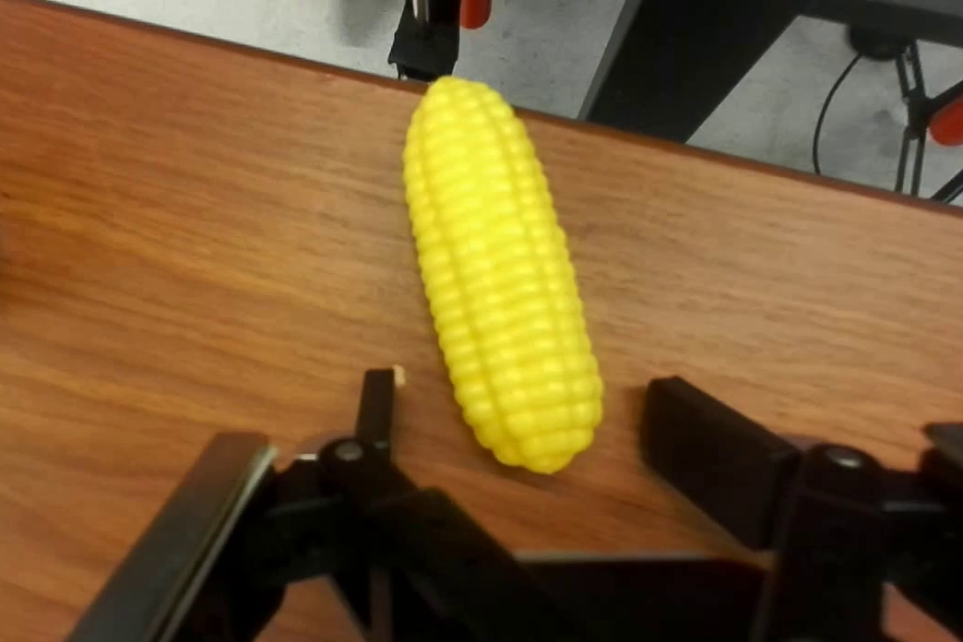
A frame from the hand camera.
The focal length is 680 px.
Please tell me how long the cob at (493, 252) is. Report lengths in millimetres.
Somewhere around 96 mm.
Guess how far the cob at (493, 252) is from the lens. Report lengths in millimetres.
Approximately 147 mm.
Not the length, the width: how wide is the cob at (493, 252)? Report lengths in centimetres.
3.3 cm, roughly.
